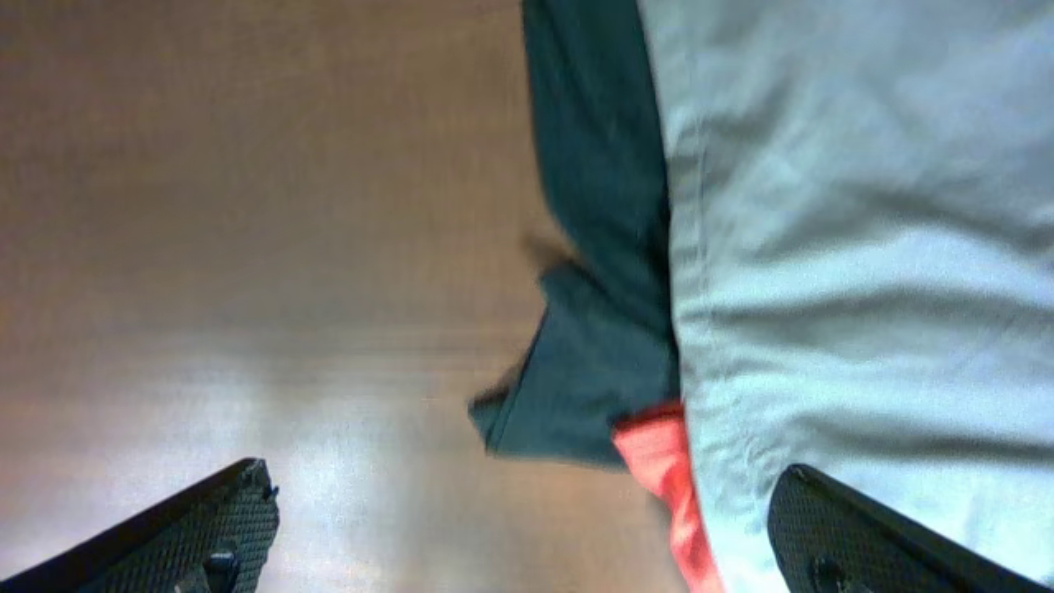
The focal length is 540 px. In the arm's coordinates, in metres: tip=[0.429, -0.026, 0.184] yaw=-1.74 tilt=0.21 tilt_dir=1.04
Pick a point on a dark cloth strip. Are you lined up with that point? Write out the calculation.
Dark cloth strip: at (593, 247)
Going straight down, the gripper lands at: (598, 234)
Gap right in the picture ≈ -0.002 m
Gap up in the picture ≈ -0.007 m
Picture right, in the arm's axes = (cos(yaw), sin(yaw)) = (cos(-1.74), sin(-1.74)) = (-0.168, -0.986)
Picture up, in the arm's axes = (-sin(yaw), cos(yaw)) = (0.986, -0.168)
Move = gap right · picture right + gap up · picture up = -0.002 · (-0.168, -0.986) + (-0.007) · (0.986, -0.168) = (-0.007, 0.003) m
Target = tip + move = (0.429, -0.026) + (-0.007, 0.003) = (0.422, -0.023) m
Length of the move = √((-0.007)² + 0.003²) = 0.008 m
Lined up (within 0.02 m)? 0.008 < 0.02, so yes
